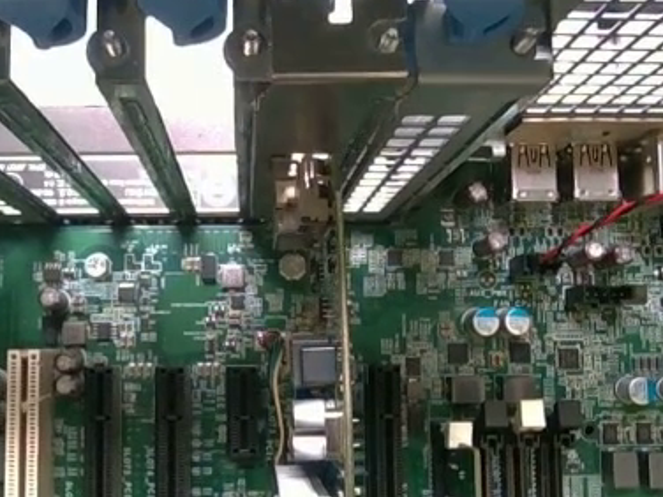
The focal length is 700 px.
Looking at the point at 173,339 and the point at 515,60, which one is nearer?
the point at 515,60

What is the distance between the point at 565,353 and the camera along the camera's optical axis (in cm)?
21.6

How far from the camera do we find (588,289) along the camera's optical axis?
21.7cm

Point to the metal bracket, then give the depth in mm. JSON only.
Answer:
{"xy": [298, 200], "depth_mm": 157}

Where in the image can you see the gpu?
(307, 480)

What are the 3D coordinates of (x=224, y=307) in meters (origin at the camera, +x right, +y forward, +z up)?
(-0.032, 0.207, -0.018)

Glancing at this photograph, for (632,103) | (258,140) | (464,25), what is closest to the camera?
(464,25)

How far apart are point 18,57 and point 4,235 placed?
11.6 cm

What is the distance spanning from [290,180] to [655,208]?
12.1 centimetres

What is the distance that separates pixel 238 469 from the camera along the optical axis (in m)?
0.200

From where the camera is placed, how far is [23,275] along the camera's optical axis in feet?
0.657

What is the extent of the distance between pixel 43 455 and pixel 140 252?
0.215 ft

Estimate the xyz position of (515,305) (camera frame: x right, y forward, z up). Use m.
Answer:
(0.055, 0.217, -0.018)

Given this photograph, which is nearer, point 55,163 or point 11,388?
point 55,163

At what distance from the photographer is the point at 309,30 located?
0.105 meters

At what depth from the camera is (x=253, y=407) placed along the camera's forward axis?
0.658 feet

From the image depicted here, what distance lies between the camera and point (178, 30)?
9.7cm

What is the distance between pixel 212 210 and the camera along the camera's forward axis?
8.01 inches

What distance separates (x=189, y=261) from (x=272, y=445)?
0.198 ft
